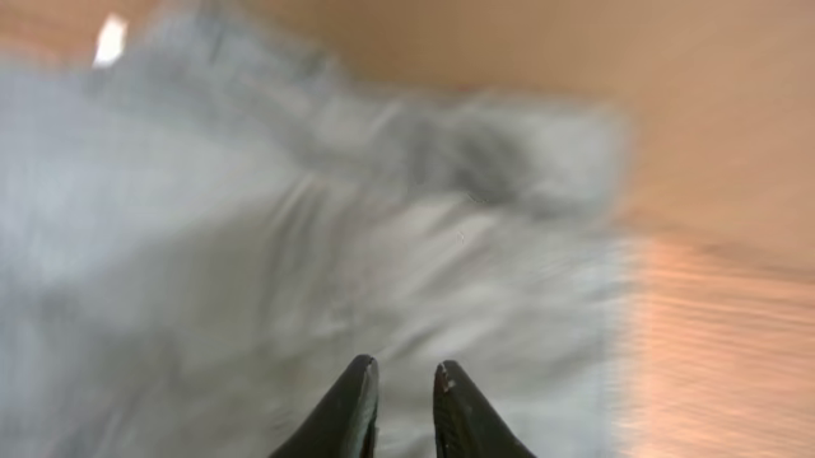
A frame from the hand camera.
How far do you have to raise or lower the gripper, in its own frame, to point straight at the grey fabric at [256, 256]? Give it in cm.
down 4.0 cm

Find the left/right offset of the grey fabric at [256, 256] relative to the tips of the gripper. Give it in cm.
left 8.3 cm

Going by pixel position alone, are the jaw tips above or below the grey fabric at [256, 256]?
below

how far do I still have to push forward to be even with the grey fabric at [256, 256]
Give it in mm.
126 mm

